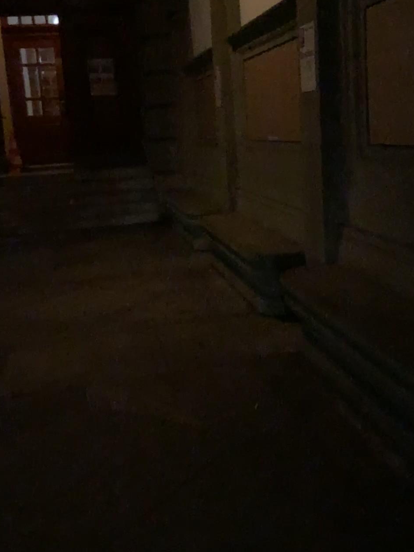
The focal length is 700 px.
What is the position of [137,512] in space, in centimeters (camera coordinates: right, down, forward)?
(-26, 88, 269)

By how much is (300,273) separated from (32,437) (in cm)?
178

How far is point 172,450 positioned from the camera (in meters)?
3.16

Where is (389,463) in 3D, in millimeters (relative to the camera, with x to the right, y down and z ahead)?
(733, 751, 2834)

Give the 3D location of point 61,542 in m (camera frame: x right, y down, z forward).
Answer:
(-0.51, 0.93, 2.54)

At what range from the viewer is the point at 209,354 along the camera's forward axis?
170 inches

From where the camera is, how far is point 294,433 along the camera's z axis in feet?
10.5

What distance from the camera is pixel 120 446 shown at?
323 cm

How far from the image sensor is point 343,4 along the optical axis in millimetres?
4020

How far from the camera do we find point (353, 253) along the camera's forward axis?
429cm

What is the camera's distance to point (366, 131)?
3993 millimetres

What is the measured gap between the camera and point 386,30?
3594mm

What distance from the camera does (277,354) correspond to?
4243mm
